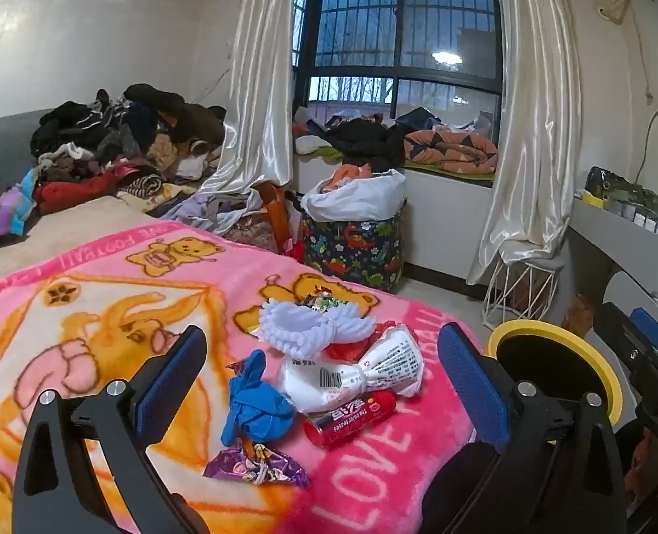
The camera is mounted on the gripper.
Seen from the camera, the pink blanket seen at (88, 291) lies at a depth of 0.4 metres.
The estimated depth of the blue glove seen at (252, 401) from the camera is 0.2 metres.
The distance between the lens and point (329, 104) is 2.3 metres.
Seen from the camera, point (494, 62) lies at a depth of 1.5 metres.
Of point (353, 440) and point (436, 27), the more remote from the camera is point (436, 27).
The distance from the camera to point (304, 161) exceeds that to point (227, 326) by 1.4 metres.
